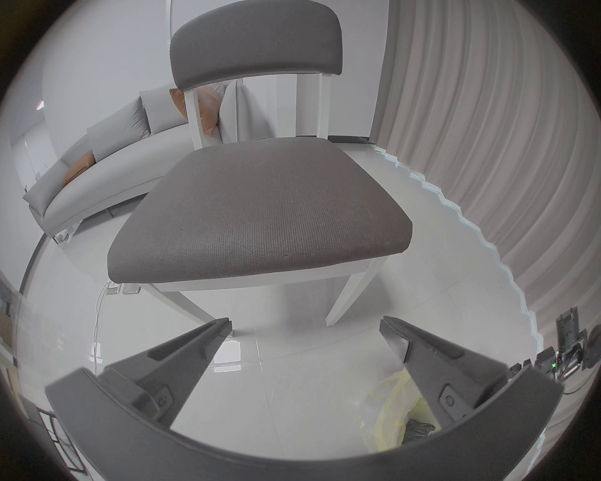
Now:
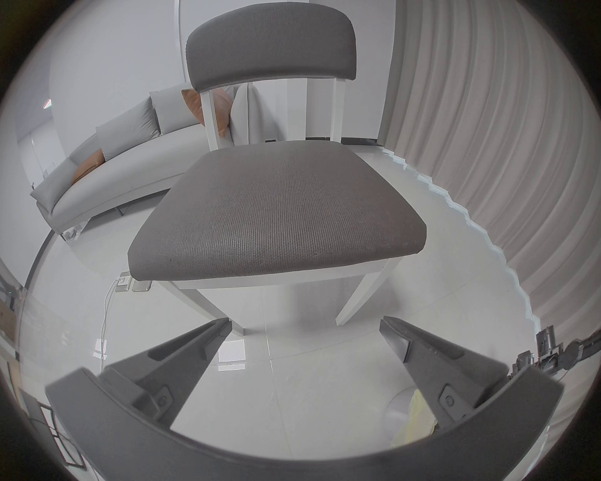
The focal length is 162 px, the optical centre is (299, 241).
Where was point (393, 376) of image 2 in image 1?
[385, 377]
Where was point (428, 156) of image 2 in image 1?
[420, 154]
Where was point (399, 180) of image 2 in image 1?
[391, 178]
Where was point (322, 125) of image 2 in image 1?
[312, 123]
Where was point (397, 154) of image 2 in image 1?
[389, 152]
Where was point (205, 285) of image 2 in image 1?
[182, 287]
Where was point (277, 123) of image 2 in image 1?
[268, 122]
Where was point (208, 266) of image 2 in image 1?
[177, 268]
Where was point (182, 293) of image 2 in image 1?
[164, 296]
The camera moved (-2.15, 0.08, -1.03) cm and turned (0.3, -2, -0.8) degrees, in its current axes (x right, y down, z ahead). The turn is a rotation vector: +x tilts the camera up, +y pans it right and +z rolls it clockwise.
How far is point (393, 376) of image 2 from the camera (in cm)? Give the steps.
Match in image 1: (385, 377)
Lens distortion: too large to triangulate
Depth by eye ~ 37.1 cm
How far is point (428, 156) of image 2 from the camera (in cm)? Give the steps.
Match in image 1: (420, 154)
Lens distortion: too large to triangulate
Depth by eye ~ 109.9 cm
